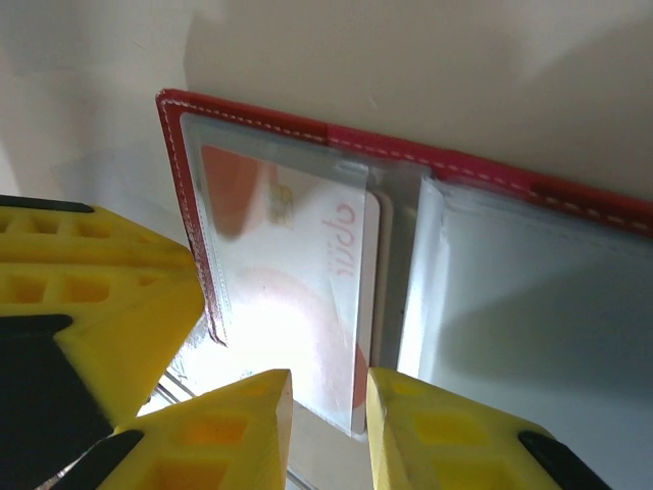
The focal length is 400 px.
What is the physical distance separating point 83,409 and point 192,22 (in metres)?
0.096

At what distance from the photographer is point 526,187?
6.8 cm

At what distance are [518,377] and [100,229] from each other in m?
0.118

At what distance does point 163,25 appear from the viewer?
10.6 centimetres

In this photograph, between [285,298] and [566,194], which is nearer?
[566,194]

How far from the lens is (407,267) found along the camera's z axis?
8.8cm

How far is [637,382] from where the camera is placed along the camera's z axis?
0.219 feet

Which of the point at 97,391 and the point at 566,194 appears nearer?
the point at 566,194

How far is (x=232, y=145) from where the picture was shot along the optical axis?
10.2cm

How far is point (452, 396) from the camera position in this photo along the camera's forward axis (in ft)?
0.246

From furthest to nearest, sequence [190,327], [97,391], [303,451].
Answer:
1. [303,451]
2. [190,327]
3. [97,391]

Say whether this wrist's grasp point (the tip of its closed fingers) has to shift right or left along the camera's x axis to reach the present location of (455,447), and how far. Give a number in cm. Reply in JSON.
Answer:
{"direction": "right", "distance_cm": 1.8}

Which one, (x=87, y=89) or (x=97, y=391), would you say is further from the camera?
(x=87, y=89)

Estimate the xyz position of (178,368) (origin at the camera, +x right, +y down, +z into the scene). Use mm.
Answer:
(-88, 74, 240)

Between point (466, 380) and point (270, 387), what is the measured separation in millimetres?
43

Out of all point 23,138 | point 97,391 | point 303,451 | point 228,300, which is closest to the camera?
point 97,391

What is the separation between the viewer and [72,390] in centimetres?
8.8

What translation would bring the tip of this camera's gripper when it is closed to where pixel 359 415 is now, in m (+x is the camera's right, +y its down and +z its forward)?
(0.010, 0.020, 0.031)

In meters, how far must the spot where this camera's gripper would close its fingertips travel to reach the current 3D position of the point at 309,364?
0.033

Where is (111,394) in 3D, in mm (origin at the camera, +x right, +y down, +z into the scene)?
(-50, 35, 94)

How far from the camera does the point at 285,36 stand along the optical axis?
0.279 ft

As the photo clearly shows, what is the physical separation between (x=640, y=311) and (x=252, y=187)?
0.273 ft

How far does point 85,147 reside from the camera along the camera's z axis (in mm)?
173

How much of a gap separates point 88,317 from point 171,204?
0.229 ft

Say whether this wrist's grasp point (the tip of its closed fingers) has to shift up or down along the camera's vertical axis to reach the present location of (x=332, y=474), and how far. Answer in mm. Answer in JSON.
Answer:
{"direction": "down", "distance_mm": 69}

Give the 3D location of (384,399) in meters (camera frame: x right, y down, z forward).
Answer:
(0.011, 0.029, 0.075)

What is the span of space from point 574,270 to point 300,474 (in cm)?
18.5
